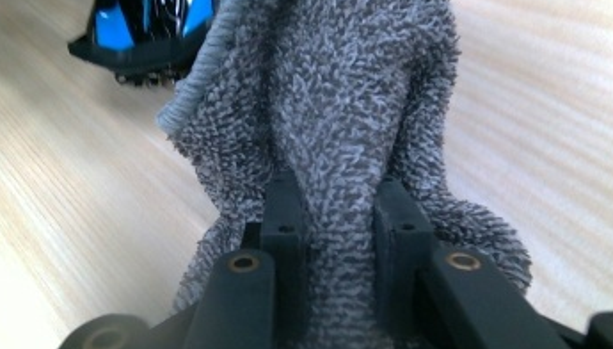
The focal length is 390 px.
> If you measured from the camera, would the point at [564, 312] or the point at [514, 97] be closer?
the point at [564, 312]
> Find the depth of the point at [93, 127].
That's 17.9 cm.
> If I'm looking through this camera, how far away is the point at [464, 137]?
It's roughly 15.5 cm from the lens.
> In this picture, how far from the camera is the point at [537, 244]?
13.8 cm.
